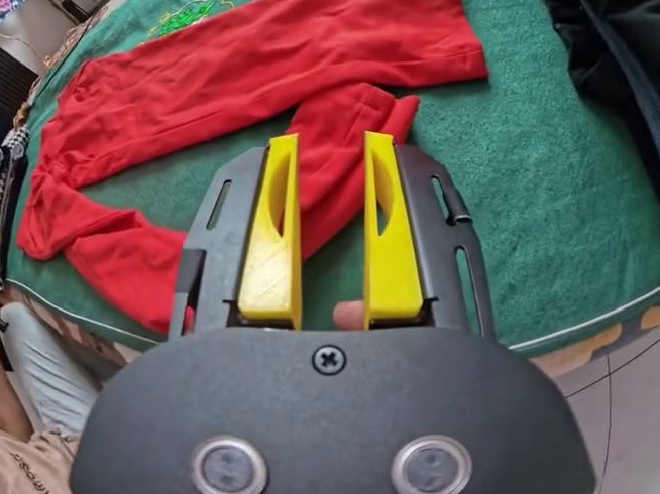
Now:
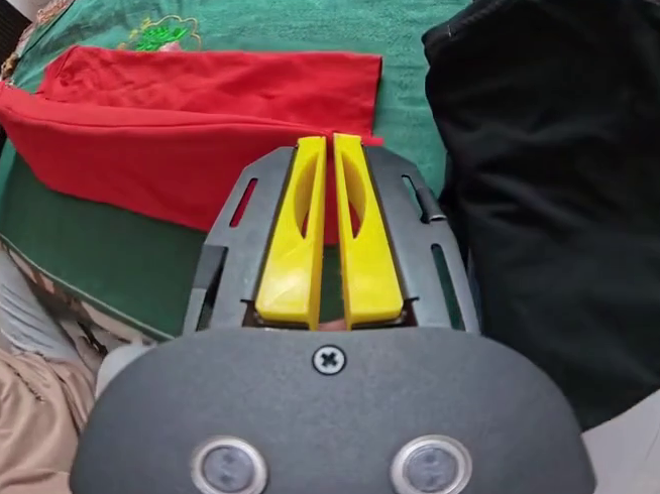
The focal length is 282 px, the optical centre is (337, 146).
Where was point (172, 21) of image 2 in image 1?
[194, 4]
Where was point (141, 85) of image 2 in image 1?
[170, 64]
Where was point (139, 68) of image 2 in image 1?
[165, 51]
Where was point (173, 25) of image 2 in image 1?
[196, 7]
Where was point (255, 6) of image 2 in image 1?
out of view
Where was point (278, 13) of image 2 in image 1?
out of view
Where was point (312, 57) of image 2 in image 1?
out of view
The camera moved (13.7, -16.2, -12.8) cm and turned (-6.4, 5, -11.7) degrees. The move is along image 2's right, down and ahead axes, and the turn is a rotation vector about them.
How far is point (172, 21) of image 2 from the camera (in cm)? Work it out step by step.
In image 1: (194, 4)
Lens distortion: too large to triangulate
Depth ≈ 69.9 cm
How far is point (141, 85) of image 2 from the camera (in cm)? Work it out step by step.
In image 1: (170, 64)
Lens distortion: too large to triangulate
Depth ≈ 62.1 cm
